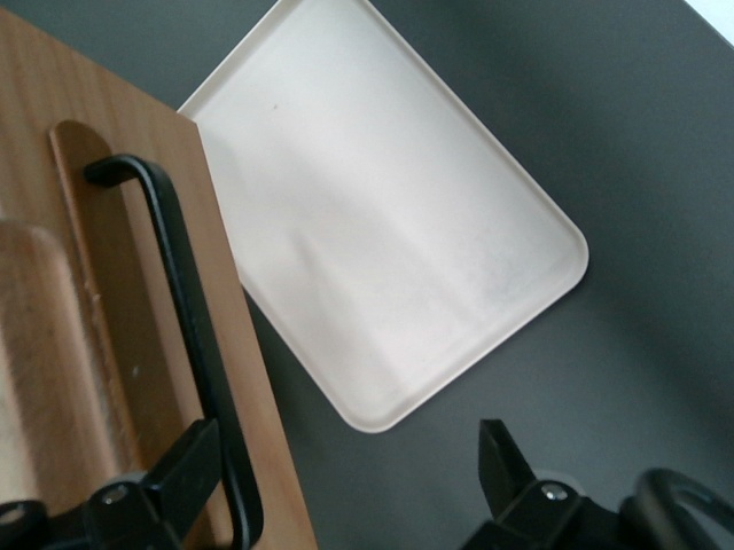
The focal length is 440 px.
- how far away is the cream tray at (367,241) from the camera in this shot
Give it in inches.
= 16.2
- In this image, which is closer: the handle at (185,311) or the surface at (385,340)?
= handle at (185,311)
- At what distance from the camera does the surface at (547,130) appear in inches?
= 14.7
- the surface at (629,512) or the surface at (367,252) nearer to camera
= surface at (629,512)
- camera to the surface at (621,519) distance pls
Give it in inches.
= 3.6
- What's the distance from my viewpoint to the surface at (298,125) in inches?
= 16.7
